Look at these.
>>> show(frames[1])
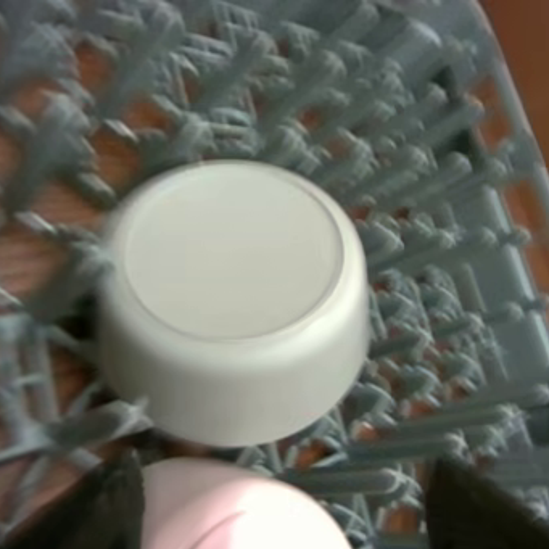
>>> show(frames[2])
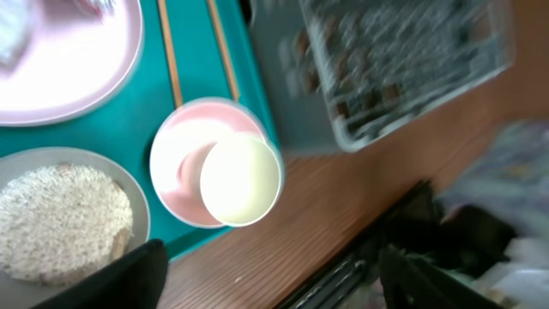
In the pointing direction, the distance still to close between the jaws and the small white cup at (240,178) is 20 cm.
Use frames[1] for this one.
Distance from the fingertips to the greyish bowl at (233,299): 9 cm.
